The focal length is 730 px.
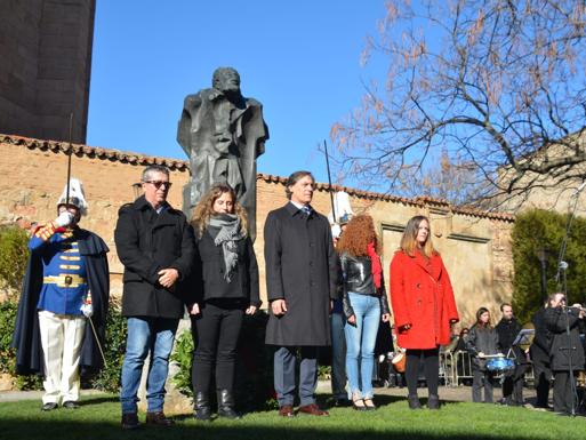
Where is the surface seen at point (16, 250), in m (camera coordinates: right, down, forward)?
(-5.26, 0.59, 13.92)

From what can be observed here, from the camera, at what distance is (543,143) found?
1210 cm

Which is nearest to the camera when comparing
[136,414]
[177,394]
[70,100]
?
[136,414]

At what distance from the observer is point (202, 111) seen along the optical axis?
7.02 metres

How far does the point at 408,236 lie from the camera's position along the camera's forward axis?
7.16 m

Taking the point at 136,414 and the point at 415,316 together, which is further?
the point at 415,316

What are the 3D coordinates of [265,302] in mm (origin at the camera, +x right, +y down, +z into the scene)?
(-658, 1975, 17509)

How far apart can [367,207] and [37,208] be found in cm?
785

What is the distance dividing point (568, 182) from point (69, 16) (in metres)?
13.1

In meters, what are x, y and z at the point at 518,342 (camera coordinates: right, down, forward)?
(3.55, 1.93, 11.47)

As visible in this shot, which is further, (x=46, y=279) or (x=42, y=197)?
(x=42, y=197)

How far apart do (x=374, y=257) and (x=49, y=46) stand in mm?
14242

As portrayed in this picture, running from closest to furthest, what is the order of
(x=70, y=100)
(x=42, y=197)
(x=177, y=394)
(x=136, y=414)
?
(x=136, y=414) → (x=177, y=394) → (x=42, y=197) → (x=70, y=100)

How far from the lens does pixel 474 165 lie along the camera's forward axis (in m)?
12.7

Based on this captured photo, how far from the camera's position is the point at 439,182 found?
14.8 meters

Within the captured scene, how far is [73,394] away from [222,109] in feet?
10.4

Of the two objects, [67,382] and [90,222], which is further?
[90,222]

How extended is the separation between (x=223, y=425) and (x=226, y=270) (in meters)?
1.20

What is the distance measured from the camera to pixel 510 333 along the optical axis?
1175 cm

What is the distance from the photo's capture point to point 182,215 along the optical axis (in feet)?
18.9

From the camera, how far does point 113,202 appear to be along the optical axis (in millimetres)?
16047

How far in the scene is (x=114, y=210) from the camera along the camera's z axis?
16031mm

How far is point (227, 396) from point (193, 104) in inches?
113
